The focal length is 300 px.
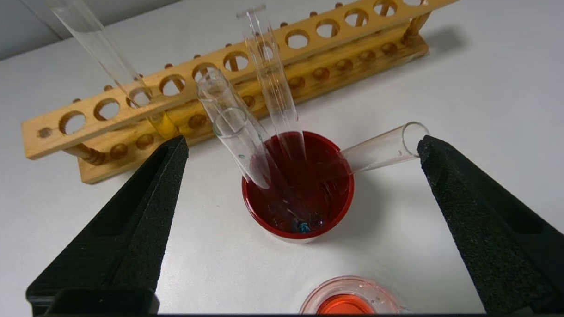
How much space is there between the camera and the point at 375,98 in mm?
342

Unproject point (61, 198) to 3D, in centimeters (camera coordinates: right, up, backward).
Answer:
(-23.9, -4.3, -31.8)

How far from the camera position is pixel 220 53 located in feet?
0.868

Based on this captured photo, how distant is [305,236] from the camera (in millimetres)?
207

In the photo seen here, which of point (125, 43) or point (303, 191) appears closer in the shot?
point (303, 191)

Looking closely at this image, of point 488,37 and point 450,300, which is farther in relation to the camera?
point 488,37

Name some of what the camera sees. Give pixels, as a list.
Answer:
- long wooden test tube rack [308, 56]
- opaque dark red cup [297, 194]

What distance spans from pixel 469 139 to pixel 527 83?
0.106 metres

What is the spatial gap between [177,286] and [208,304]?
35 millimetres

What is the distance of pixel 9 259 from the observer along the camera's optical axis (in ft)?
0.977

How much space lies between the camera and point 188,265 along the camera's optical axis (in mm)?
288

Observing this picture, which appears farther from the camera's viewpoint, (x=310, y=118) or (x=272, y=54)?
(x=310, y=118)

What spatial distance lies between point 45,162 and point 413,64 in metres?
0.444

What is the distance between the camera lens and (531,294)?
69 mm

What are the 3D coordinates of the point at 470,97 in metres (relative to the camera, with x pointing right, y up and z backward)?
(0.215, 0.070, -0.337)

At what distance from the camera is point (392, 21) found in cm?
27.3

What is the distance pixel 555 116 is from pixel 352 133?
221mm

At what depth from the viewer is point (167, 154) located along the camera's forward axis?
0.106 meters
